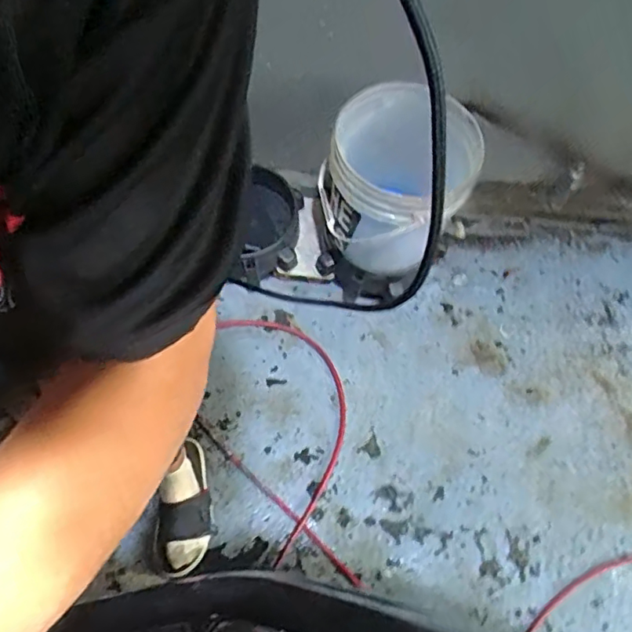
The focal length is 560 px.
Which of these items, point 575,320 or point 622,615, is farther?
point 575,320

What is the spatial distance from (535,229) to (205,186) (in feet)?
4.904

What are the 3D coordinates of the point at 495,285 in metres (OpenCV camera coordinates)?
(0.486, -0.082, 1.531)

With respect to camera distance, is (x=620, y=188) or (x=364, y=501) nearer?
(x=364, y=501)

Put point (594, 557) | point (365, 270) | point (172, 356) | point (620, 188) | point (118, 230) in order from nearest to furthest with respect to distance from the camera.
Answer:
1. point (118, 230)
2. point (172, 356)
3. point (594, 557)
4. point (365, 270)
5. point (620, 188)

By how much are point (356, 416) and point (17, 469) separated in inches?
43.88

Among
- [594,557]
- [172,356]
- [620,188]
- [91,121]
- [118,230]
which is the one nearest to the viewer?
[91,121]

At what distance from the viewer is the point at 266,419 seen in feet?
4.345

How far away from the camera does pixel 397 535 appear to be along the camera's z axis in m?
1.215

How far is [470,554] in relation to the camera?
1.207 m

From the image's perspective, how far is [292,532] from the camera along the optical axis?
121.2cm

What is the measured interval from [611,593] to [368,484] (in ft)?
1.859

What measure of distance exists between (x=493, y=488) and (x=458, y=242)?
25.83 inches

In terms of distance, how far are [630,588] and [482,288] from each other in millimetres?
757

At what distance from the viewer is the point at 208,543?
116.9 cm

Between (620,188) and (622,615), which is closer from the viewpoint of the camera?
(622,615)

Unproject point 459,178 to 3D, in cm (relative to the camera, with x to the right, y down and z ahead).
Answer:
(29.5, -28.2, 115.7)

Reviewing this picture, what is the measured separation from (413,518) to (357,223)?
0.655 meters

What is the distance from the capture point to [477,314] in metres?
1.477

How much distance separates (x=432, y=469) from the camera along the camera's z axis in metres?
1.292

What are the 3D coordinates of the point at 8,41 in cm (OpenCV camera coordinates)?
(-9.8, -8.7, 17.9)

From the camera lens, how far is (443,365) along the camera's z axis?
1394mm

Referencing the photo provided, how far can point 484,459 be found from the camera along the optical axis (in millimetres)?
1310
